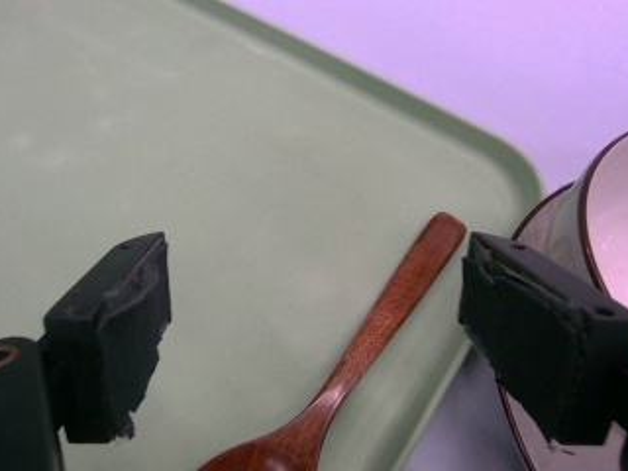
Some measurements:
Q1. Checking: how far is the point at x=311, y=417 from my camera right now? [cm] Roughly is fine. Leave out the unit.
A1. 14

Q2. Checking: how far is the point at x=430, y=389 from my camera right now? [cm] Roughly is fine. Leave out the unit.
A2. 15

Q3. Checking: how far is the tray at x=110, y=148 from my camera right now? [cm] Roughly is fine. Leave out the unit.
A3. 21

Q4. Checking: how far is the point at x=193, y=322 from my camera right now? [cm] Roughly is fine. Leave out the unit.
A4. 17

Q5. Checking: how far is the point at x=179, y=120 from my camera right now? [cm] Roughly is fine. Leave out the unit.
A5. 22

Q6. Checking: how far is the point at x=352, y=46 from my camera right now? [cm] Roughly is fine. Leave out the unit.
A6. 27

